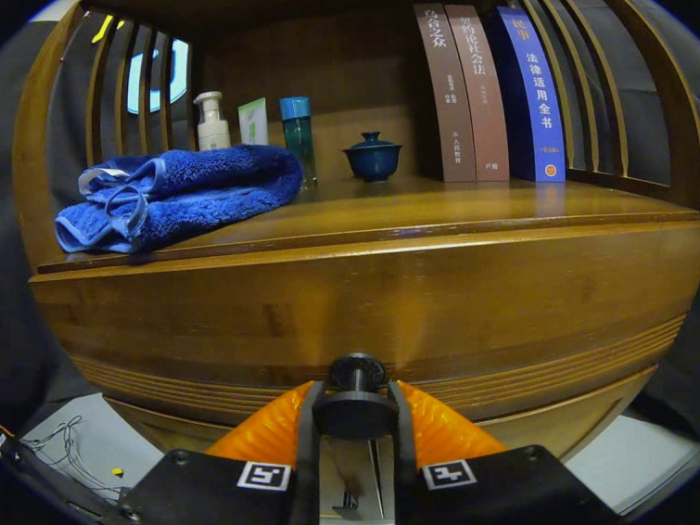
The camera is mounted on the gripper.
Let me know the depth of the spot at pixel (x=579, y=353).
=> around 129 millimetres
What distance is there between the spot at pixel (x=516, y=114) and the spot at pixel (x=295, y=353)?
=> around 342 millimetres
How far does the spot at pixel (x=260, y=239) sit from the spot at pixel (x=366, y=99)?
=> around 383 millimetres
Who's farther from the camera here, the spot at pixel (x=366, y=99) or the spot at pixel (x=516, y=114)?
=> the spot at pixel (x=366, y=99)
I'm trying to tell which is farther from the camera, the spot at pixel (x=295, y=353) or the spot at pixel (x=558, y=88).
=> the spot at pixel (x=558, y=88)
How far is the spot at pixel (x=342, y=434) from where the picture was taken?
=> around 103 millimetres
